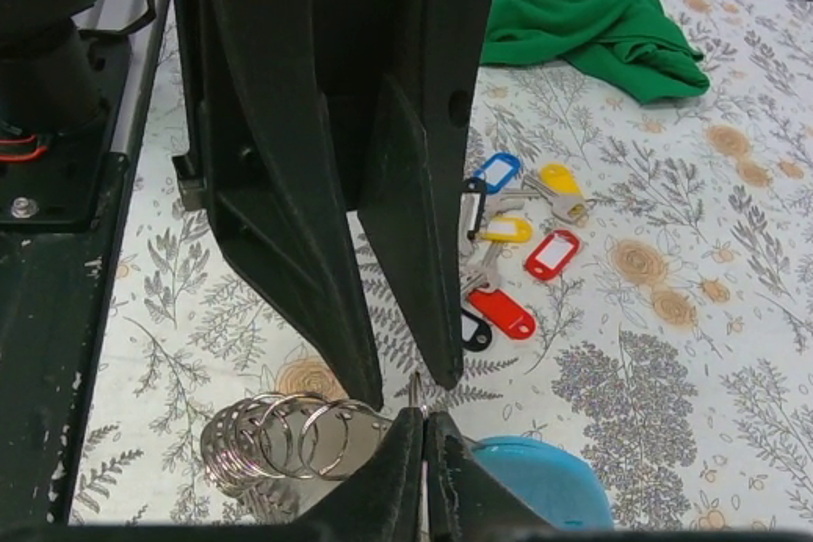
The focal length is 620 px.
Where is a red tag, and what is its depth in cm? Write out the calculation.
Pixel: (497, 307)
Edge pixels: (477, 290), (530, 334)
Size in pixels = √((530 − 477)² + (334 − 290)²) = 69 px
Actual size ≈ 4.3 cm
Depth = focal length × actual size / size in pixels = 620 × 4.3 / 69 = 38.6 cm
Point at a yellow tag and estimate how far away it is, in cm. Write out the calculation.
Pixel: (511, 229)
Edge pixels: (487, 226), (532, 232)
Size in pixels = √((532 − 487)² + (232 − 226)²) = 45 px
Actual size ≈ 3.1 cm
Depth = focal length × actual size / size in pixels = 620 × 3.1 / 45 = 42.7 cm
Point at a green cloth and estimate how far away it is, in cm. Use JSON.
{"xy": [591, 18], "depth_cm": 50.3}
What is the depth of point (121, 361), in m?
0.33
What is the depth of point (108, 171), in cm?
39.5
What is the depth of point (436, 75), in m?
0.16
